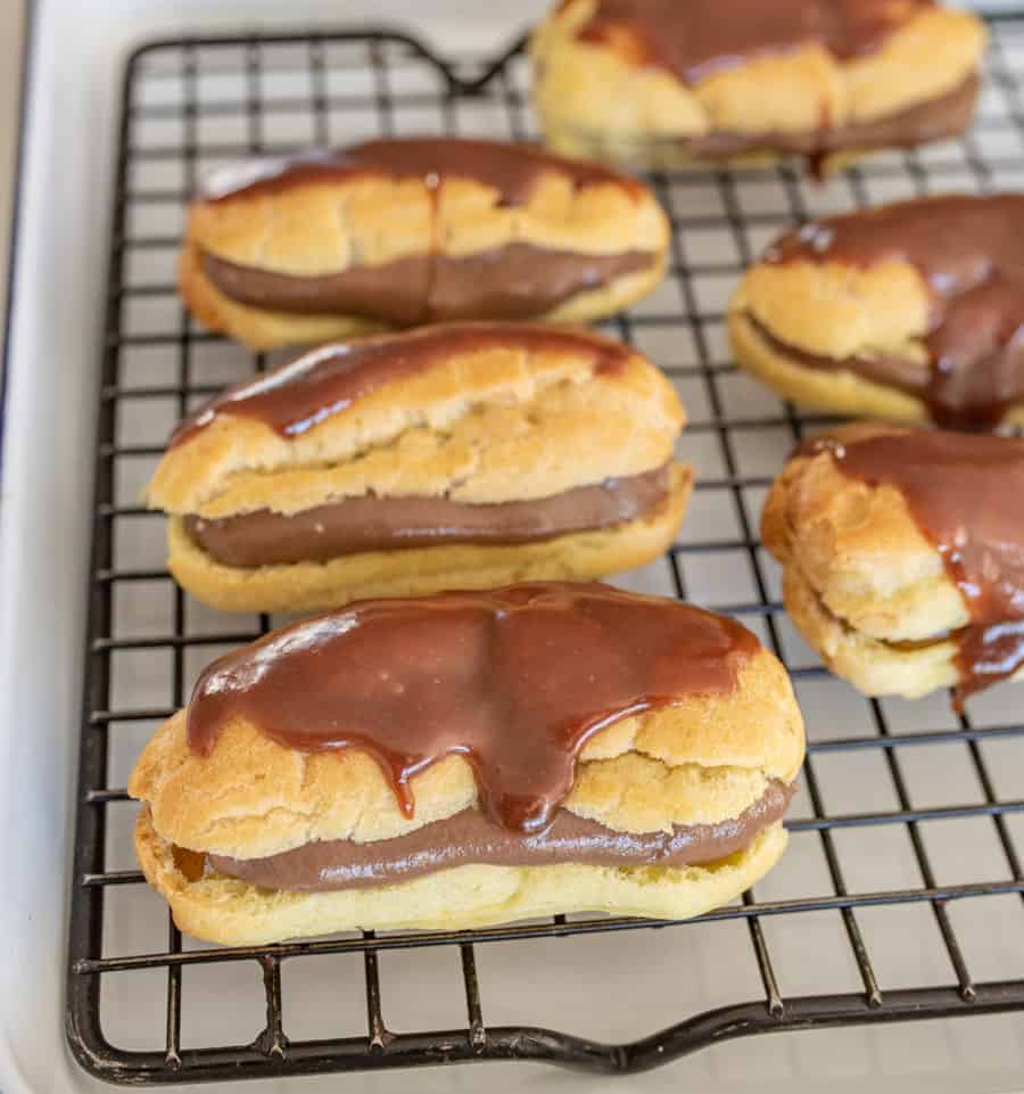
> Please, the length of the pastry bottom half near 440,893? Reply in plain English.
It measures roughly 106 millimetres.
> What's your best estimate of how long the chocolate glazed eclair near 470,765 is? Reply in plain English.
It's 115 millimetres long.
